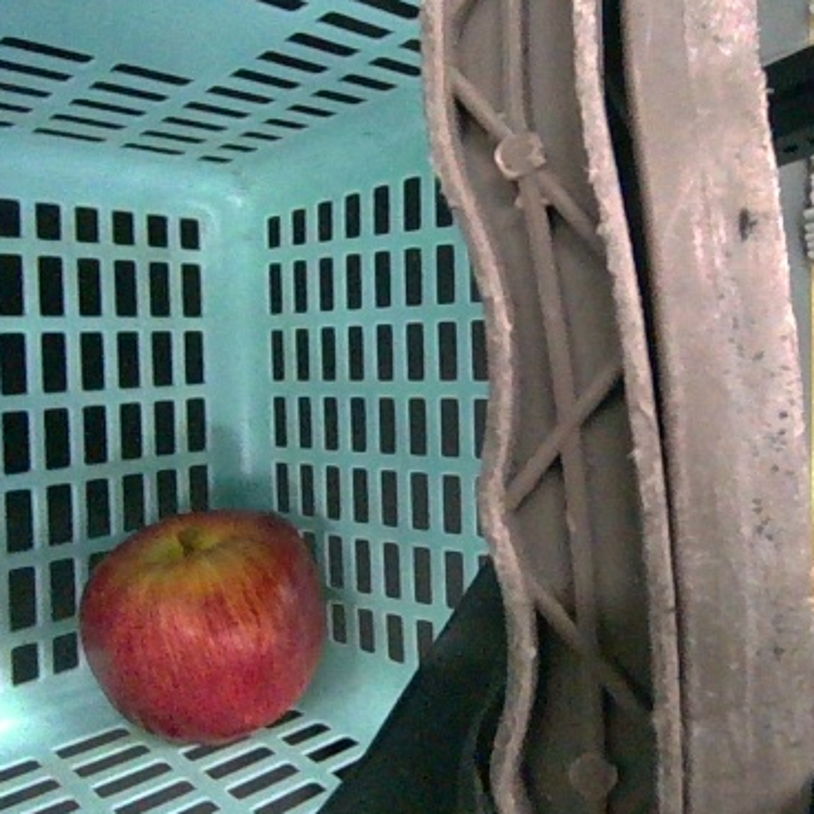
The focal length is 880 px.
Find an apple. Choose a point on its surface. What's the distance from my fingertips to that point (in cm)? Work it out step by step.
Where the fingertips would meet: at (616, 561), depth ~ 10.2 cm
Apple: at (201, 609), depth ~ 28.7 cm
Ahead = object depth - fingertip depth = 28.7 - 10.2 = 18.5 cm
Right of the fingertips ~ -11.9 cm
Down from the fingertips ~ 5.5 cm
Total distance = sqrt(ahead**2 + right**2 + down**2) = sqrt(18.5**2 + (-11.9)**2 + 5.5**2) = 22.7 cm
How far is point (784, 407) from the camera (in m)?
0.07
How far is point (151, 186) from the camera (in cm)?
33.0
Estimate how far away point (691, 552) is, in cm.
6.8
